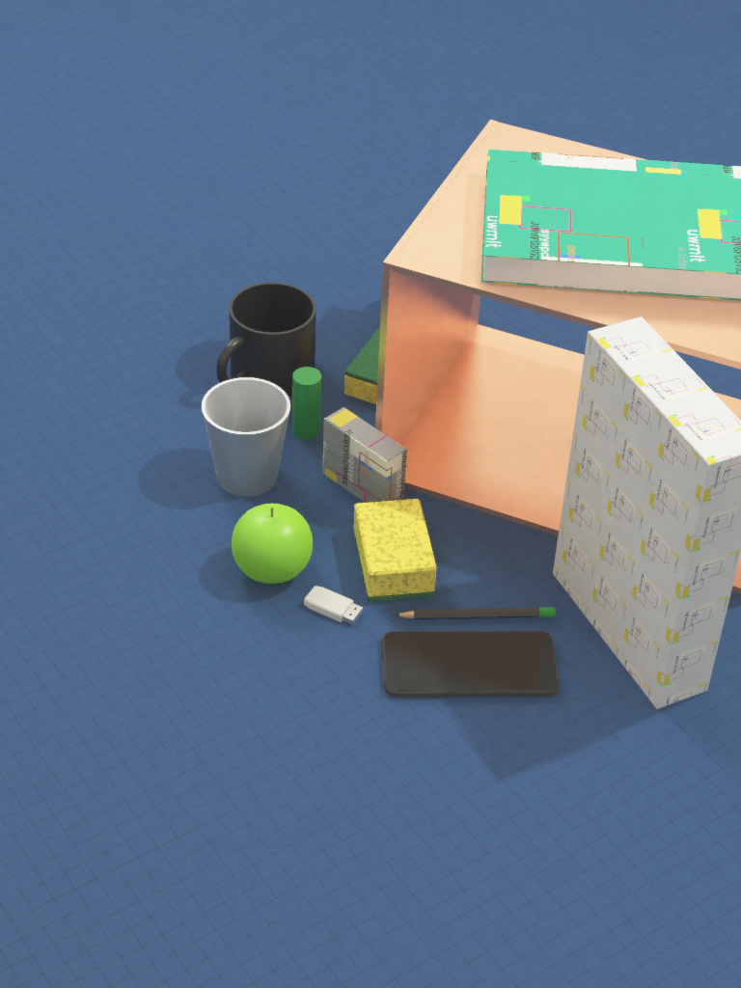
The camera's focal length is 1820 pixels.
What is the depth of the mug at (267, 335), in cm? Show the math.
Real size ≈ 8.7 cm
Endpoints: (230, 328), (315, 345)
Size in the image = sqrt((315 - 230)^2 + (345 - 328)^2) = 87 px
Depth = focal length * real size / size in the image = 1820 * 8.7 / 87 = 182.0 cm
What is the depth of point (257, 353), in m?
1.802
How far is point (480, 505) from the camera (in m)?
1.721
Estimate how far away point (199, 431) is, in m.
1.795
